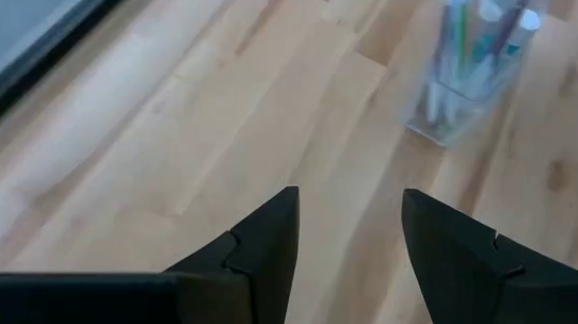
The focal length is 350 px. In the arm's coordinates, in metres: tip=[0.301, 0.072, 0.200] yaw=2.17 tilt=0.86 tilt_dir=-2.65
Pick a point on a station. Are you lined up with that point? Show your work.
Station: pixel (474, 51)
Spot straight below the gripper: (307, 287)
Gap right in the image ~ 0.122 m
Gap up in the image ~ 0.163 m
Image right, in the arm's axes = (cos(yaw), sin(yaw)) = (cos(2.17), sin(2.17)) = (-0.564, 0.826)
Image up, in the arm's axes = (-sin(yaw), cos(yaw)) = (-0.826, -0.564)
Move = gap right * image right + gap up * image up = 0.122 * (-0.564, 0.826) + 0.163 * (-0.826, -0.564) = (-0.203, 0.009) m
New position = tip + move = (0.301, 0.072) + (-0.203, 0.009) = (0.098, 0.081) m
Distance to move = sqrt((-0.203)**2 + 0.009**2) = 0.203 m
Lined up (within 0.02 m)? 0.203 >= 0.02, so no
